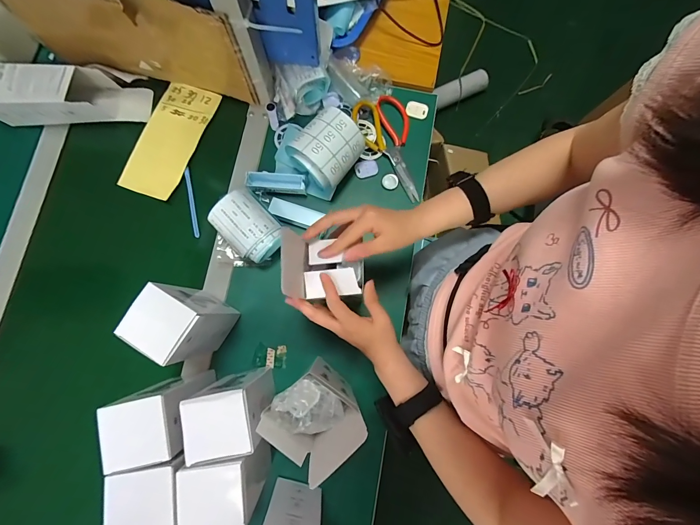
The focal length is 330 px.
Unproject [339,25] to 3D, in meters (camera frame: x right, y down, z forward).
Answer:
(-0.019, -0.419, 0.591)

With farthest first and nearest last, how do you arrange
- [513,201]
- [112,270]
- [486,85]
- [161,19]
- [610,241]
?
[486,85] > [112,270] > [161,19] > [513,201] > [610,241]

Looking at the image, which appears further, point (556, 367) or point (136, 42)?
point (136, 42)

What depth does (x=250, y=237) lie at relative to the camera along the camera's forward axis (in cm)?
50.5

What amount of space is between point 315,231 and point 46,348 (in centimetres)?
57.2

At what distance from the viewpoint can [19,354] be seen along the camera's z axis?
0.569 m

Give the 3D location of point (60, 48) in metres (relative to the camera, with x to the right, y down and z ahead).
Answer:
(-0.488, -0.361, 0.565)

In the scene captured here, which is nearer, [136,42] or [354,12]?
[136,42]

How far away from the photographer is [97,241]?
2.261 ft

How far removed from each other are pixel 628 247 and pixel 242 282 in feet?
1.670

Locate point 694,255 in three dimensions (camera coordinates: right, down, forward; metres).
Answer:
(0.165, -0.003, 0.160)

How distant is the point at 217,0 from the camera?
0.421 metres

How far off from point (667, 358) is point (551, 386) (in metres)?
0.066

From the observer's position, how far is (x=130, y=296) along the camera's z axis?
2.338 ft

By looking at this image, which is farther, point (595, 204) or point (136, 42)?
point (136, 42)

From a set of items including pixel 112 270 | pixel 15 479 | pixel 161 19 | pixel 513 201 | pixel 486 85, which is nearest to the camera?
pixel 513 201

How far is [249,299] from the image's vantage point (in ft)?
1.862

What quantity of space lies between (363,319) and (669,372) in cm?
28.0

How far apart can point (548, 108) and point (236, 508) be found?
1742 mm

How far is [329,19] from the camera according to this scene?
0.578 meters

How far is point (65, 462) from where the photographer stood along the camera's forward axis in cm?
55.1

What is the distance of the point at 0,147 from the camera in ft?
1.941

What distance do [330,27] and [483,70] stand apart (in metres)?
1.042
